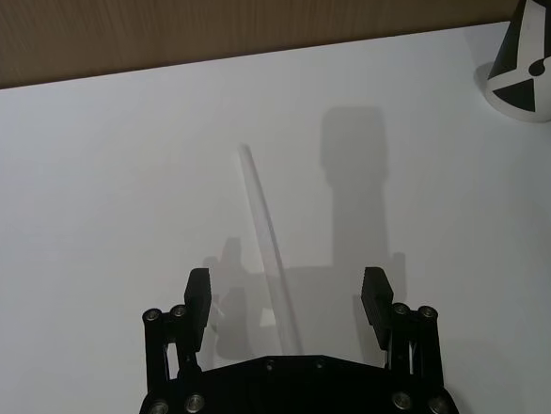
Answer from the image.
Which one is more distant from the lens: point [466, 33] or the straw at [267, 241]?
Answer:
Point [466, 33].
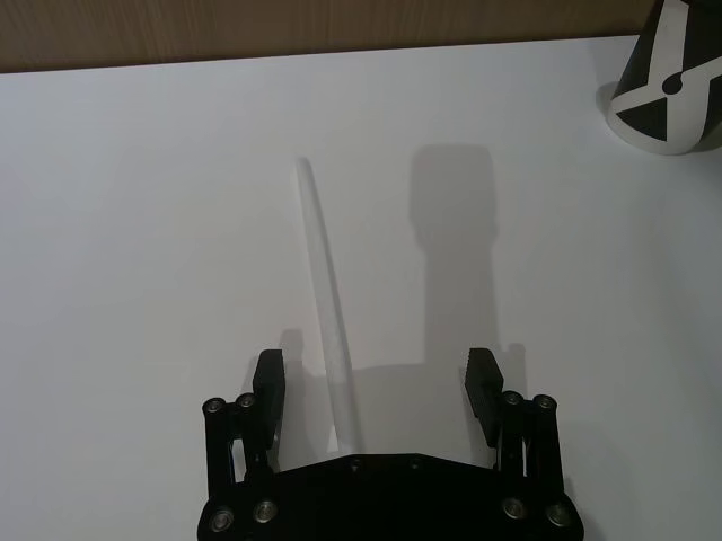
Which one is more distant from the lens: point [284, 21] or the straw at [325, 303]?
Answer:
Point [284, 21].
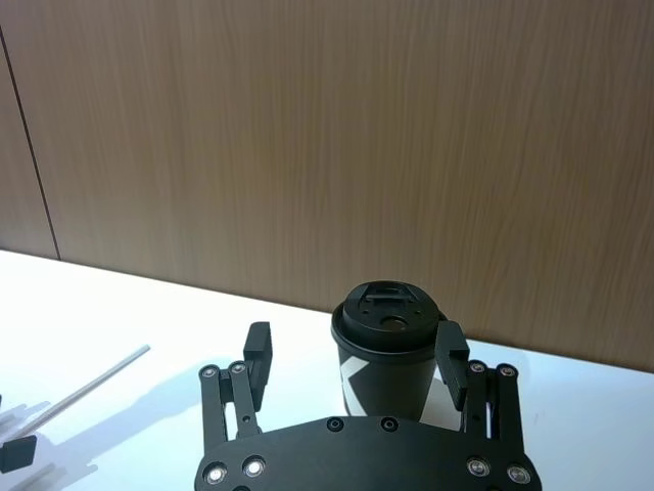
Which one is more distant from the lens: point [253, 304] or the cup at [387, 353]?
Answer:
Point [253, 304].
